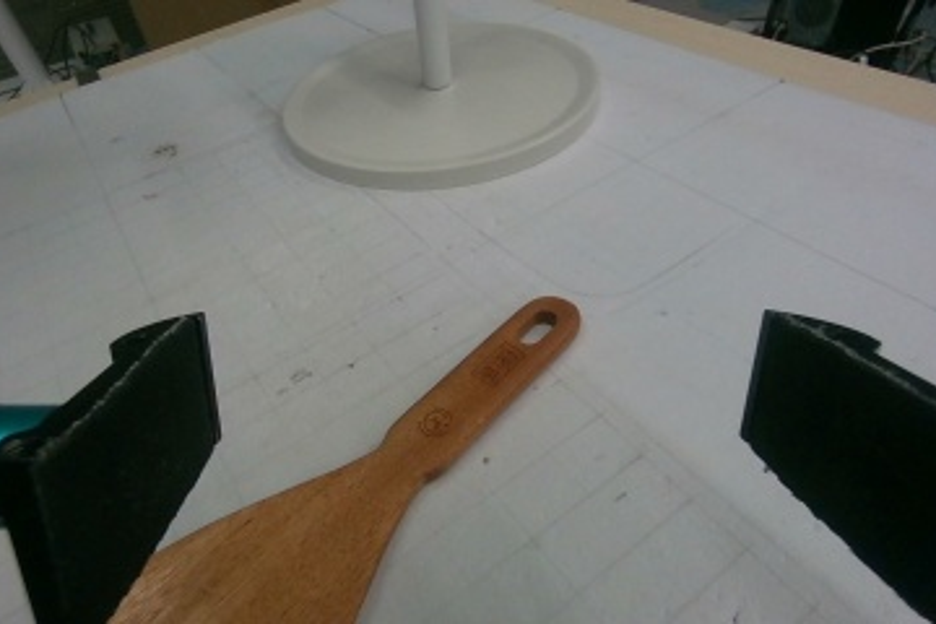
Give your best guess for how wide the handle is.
about 2.3 cm

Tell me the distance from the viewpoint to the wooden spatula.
about 17.1 cm

